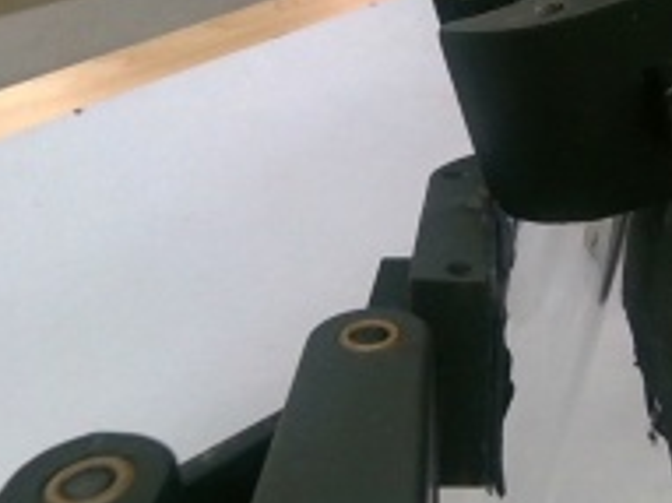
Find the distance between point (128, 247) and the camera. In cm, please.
33.9 cm
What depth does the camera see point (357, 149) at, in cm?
37.7 cm
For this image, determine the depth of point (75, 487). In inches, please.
2.7 in
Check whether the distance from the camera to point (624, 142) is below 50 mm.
no
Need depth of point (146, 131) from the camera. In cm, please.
41.2 cm
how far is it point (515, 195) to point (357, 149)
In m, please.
0.310 m
